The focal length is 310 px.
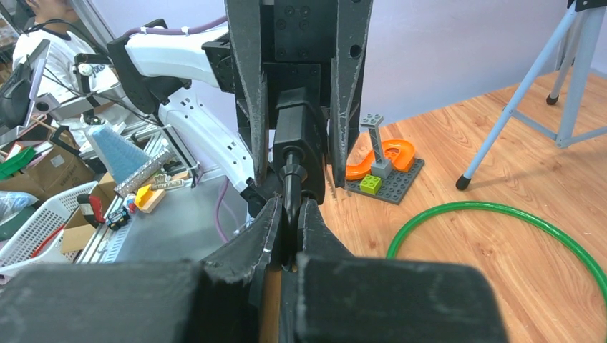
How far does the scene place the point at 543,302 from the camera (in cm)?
38.7

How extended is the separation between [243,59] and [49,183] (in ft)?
10.457

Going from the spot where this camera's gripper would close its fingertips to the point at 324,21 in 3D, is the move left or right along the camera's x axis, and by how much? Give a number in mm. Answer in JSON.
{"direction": "right", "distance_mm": 21}

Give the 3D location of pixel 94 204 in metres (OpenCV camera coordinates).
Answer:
(-0.556, 0.092, 0.821)

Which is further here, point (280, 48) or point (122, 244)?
point (122, 244)

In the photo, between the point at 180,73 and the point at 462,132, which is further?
the point at 462,132

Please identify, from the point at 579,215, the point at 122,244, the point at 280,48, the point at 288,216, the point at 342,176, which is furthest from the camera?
the point at 122,244

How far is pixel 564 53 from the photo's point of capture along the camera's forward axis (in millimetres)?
768

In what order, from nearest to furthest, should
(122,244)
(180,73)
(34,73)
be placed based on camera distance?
(180,73), (34,73), (122,244)

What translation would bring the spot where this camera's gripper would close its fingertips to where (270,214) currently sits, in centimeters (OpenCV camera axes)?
(-0.6, -0.1, -3.1)

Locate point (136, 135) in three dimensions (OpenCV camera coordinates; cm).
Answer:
(-66.6, -14.0, 124.1)

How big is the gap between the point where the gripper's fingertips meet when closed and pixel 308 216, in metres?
0.036

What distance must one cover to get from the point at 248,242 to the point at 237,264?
1.7 cm

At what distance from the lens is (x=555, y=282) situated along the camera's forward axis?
15.73 inches

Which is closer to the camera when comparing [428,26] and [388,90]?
[428,26]

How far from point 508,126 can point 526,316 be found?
41.4 cm

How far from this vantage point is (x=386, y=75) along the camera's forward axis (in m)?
0.765

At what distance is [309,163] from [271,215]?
47 millimetres

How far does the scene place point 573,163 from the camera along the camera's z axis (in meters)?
0.527

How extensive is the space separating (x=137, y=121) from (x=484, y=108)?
1304 mm

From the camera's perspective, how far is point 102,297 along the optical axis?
3.2 centimetres

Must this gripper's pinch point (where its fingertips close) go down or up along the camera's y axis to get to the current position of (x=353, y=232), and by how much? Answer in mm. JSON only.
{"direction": "down", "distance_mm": 98}

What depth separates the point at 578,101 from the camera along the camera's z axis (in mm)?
471

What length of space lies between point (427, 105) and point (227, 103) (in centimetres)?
52.8

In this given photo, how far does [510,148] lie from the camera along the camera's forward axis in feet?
1.967

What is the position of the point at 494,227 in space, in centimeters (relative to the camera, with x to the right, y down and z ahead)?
(30.9, 9.2, 48.5)

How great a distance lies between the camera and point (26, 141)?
9.209ft
